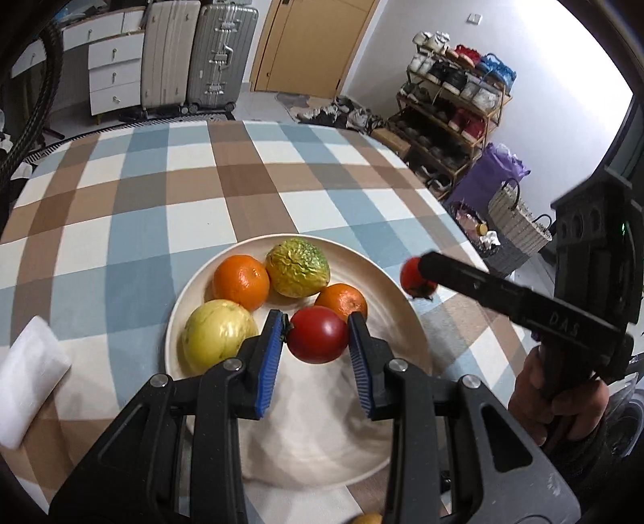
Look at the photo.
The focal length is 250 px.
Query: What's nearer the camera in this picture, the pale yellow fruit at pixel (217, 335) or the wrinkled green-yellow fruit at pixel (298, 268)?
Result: The closer one is the pale yellow fruit.
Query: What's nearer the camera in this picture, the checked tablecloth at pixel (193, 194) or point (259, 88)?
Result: The closer one is the checked tablecloth at pixel (193, 194).
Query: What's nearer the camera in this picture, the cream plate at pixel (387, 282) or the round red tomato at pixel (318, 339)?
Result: The closer one is the round red tomato.
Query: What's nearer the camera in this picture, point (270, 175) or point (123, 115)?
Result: The closer one is point (270, 175).
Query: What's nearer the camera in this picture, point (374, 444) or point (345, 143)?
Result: The closer one is point (374, 444).
